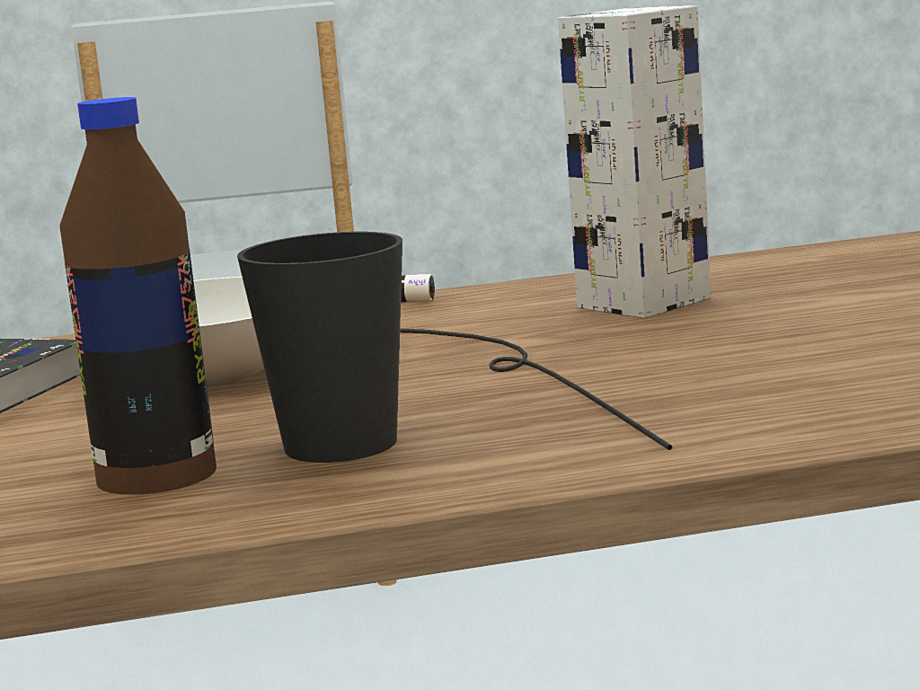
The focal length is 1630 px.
Prompt: Checking: how far is the box at column 636, row 159 from my camera right now?
(A) 63.9 inches (B) 92.2 inches (C) 44.3 inches (D) 30.8 inches
Response: C

Prompt: Looking at this photo, what's the depth of point column 617, row 456?
(A) 33.6 inches (B) 16.4 inches
Response: A

Prompt: what is distance of the cup at column 329, row 340 to the camera
(A) 12.1 inches (B) 7.2 inches (C) 20.2 inches (D) 33.9 inches
Response: D

Prompt: Let me know the depth of the bottle at column 134, row 313.
(A) 19.6 inches (B) 32.9 inches
Response: B

